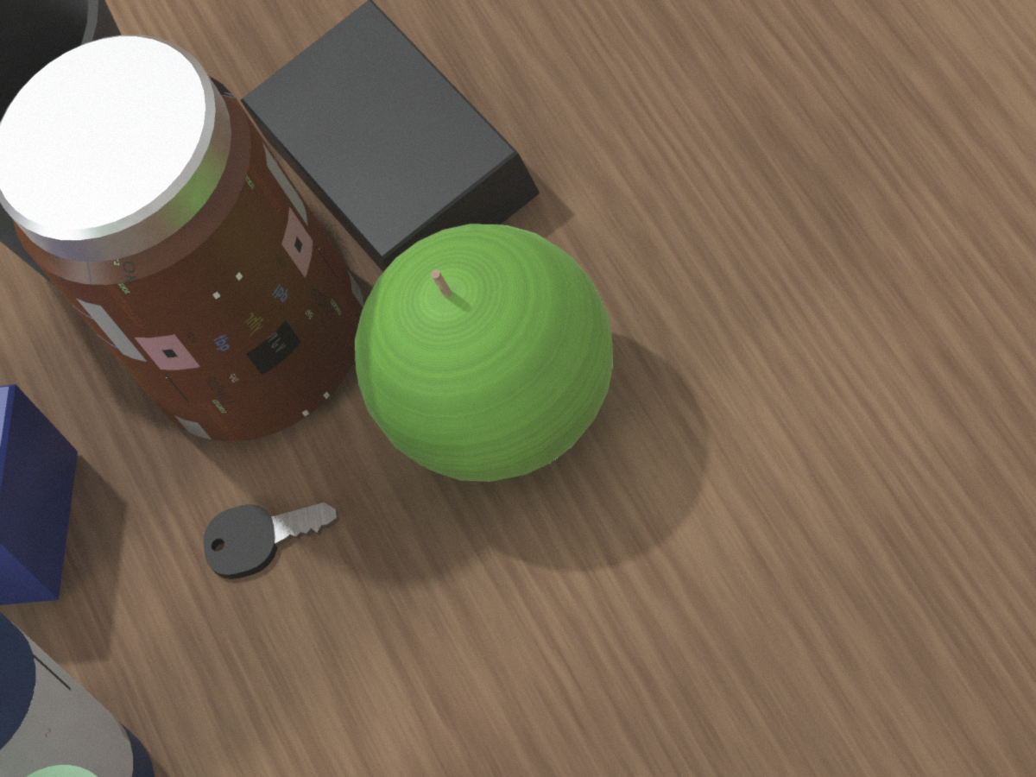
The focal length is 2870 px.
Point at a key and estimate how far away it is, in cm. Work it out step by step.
Location: (258, 536)
Edge pixels: (204, 552), (338, 513)
Span in the image = sqrt((338 - 204)**2 + (552 - 513)**2) = 140 px
Physical span ~ 4.0 cm
Depth = focal length * physical span / span in the image = 2870 * 4.0 / 140 = 82.0 cm
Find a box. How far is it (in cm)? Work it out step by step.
Location: (387, 138)
Edge pixels: (323, 205), (456, 88)
Span in the image = sqrt((456 - 323)**2 + (205 - 88)**2) = 177 px
Physical span ~ 5.1 cm
Depth = focal length * physical span / span in the image = 2870 * 5.1 / 177 = 82.7 cm
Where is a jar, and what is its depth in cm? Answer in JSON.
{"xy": [178, 236], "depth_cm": 73.6}
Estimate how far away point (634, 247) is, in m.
0.814
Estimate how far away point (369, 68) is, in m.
0.842
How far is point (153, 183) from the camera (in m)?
0.725
